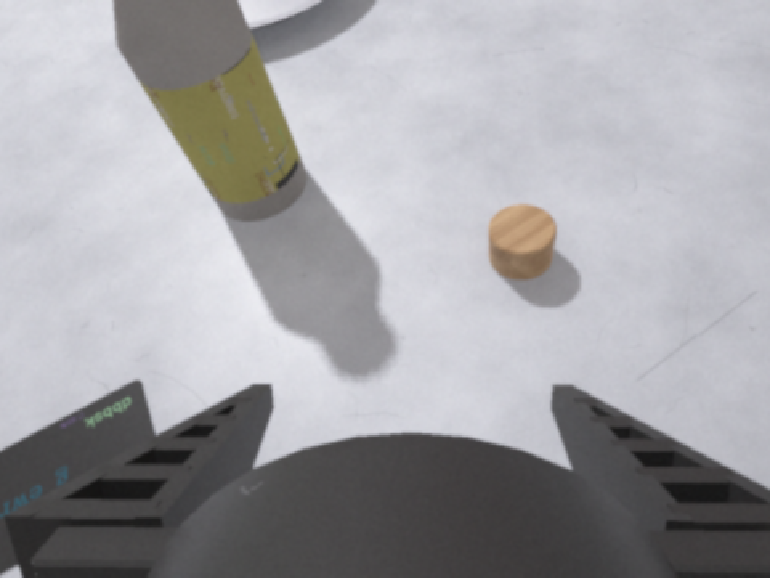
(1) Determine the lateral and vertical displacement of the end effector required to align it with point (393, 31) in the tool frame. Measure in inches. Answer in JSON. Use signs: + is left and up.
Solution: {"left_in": 0.5, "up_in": 4.6}
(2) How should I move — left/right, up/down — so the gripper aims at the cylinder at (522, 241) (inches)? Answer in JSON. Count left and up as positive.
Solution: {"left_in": -1.9, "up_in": 0.2}
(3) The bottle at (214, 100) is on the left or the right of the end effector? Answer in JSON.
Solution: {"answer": "left"}
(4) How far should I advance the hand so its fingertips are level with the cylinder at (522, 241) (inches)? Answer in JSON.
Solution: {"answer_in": 4.9}
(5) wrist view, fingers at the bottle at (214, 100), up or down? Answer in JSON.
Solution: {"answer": "up"}
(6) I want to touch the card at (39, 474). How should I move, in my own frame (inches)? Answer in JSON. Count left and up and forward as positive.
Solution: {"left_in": 6.3, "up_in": -3.4, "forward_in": 3.3}
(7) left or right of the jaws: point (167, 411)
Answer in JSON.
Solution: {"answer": "left"}
